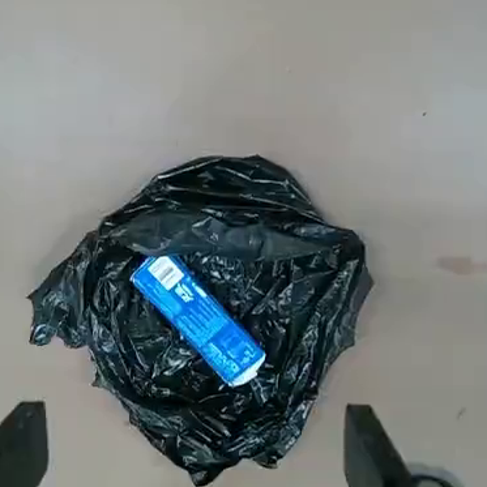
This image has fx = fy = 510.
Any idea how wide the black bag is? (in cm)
33.0cm
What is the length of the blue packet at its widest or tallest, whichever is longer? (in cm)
18.9cm
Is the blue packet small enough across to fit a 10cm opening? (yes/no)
yes
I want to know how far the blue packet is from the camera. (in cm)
57.6cm
